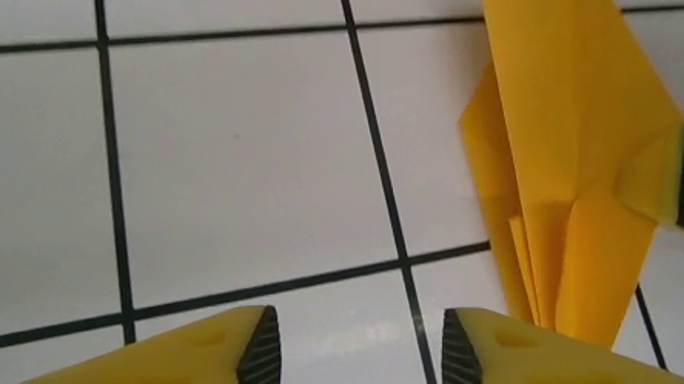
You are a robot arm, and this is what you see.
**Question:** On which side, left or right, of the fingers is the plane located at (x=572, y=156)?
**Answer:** Right

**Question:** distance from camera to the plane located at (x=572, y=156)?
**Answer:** Approximately 0.259 meters

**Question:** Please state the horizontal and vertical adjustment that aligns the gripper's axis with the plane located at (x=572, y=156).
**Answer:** 0.091 meters right; 0.059 meters down

